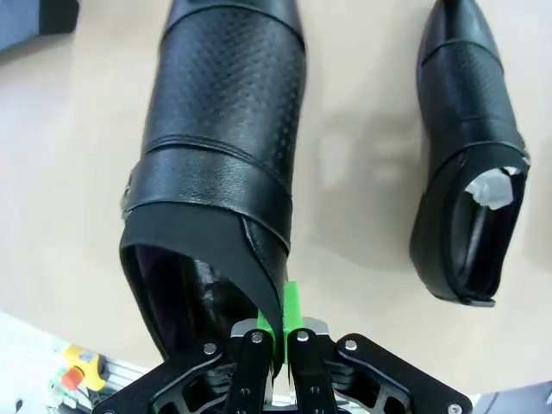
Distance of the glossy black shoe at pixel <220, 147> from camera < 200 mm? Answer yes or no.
yes
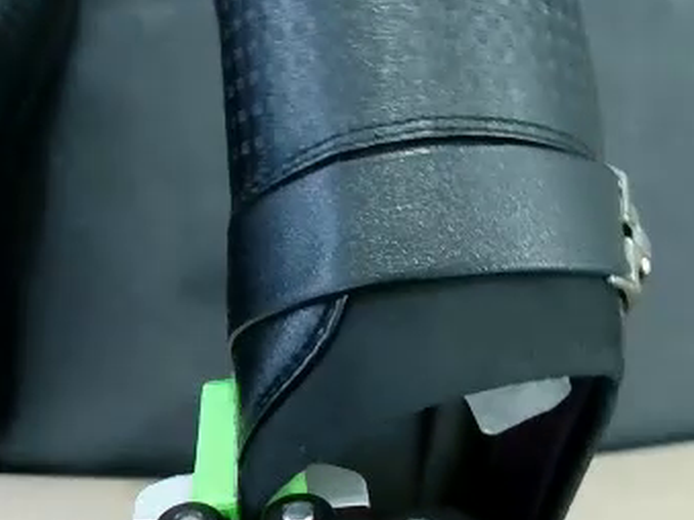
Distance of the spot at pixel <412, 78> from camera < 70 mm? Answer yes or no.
no
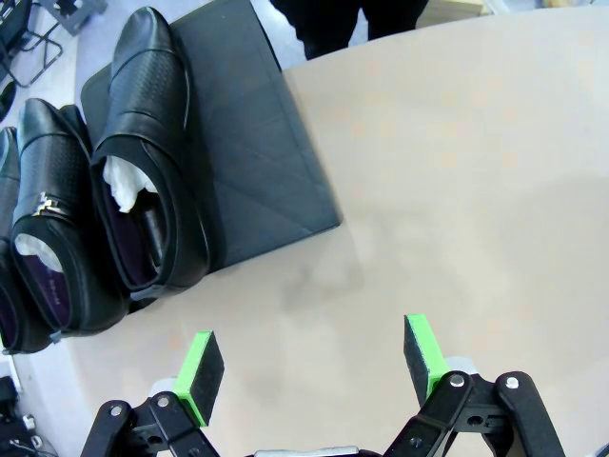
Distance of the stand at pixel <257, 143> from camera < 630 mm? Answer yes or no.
yes
